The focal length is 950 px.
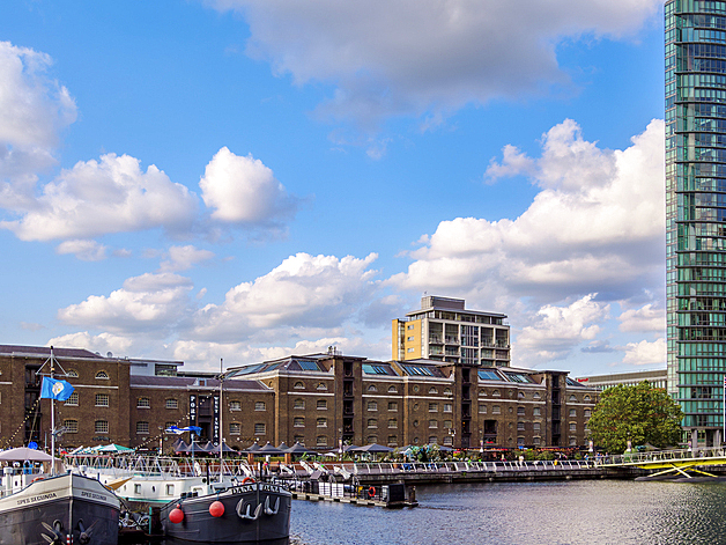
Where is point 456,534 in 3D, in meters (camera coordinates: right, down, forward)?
(6.56, 18.26, 67.19)

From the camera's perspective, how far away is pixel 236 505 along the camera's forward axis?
2345 inches

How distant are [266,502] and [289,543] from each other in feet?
10.3

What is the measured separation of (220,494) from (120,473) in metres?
15.3

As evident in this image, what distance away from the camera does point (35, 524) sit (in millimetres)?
51099

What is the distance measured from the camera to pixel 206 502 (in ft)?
198

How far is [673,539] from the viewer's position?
2493 inches

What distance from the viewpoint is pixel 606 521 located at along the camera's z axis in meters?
74.9

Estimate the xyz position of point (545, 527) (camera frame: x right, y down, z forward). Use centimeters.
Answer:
(1357, 1890, 7103)

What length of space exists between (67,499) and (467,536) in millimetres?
27617

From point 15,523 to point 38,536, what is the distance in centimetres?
166

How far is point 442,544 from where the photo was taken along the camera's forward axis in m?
61.8

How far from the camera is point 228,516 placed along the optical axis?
5963 cm

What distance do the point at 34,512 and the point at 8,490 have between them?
20.5 feet

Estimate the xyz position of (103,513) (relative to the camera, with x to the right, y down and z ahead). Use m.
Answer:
(-14.16, 13.16, 53.74)

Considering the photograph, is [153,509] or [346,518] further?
[346,518]

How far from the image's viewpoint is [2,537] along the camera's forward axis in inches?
2069

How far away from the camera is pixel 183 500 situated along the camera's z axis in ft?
203

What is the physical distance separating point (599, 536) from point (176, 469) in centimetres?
3026
